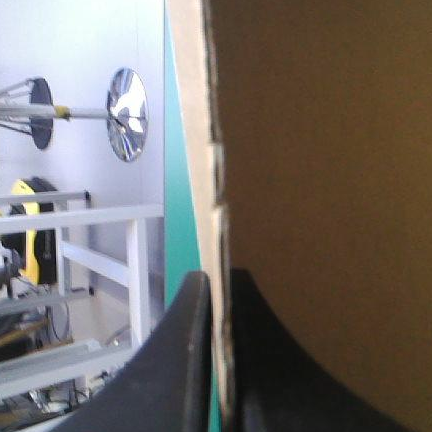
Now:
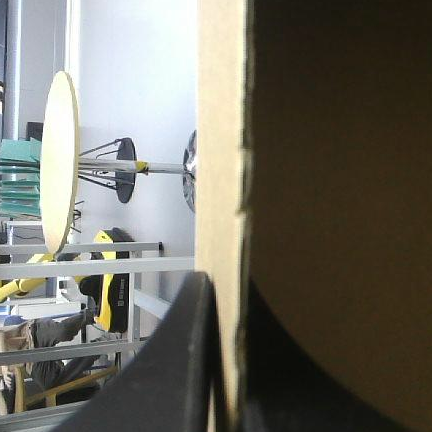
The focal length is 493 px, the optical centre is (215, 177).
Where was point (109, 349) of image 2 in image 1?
[40, 304]
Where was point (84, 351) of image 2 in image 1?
[14, 308]
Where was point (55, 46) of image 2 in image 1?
out of view
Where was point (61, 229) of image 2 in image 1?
out of view
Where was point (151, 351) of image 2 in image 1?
on the gripper
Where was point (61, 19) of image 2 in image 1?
out of view
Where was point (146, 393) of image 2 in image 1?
on the gripper
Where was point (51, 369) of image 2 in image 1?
out of view
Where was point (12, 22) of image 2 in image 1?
out of view
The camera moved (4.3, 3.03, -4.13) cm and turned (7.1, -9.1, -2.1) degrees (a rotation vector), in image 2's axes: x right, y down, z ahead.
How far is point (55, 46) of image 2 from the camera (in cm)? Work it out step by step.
In image 1: out of view, so can't triangulate
Depth ≈ 577.4 cm
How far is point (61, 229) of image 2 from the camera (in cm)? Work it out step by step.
In image 1: out of view, so can't triangulate
Depth ≈ 253.1 cm
